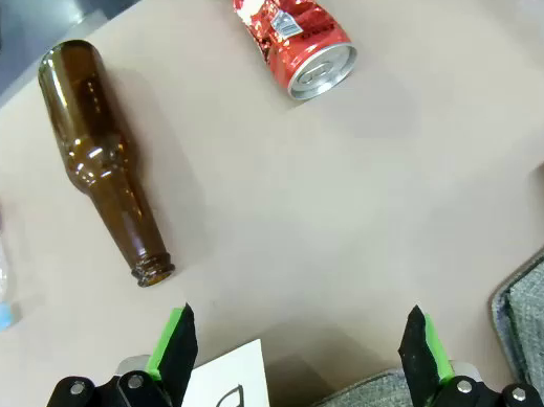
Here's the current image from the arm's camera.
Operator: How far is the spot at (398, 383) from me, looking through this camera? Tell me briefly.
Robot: That's 19.8 centimeters.
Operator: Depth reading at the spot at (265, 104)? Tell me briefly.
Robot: I'd say 26.2 centimeters.
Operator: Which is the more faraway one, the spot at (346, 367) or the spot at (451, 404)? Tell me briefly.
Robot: I think the spot at (346, 367).
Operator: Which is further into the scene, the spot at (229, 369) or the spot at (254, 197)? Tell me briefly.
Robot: I think the spot at (254, 197).
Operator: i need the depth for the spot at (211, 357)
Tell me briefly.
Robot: Somewhere near 24.2 centimeters.
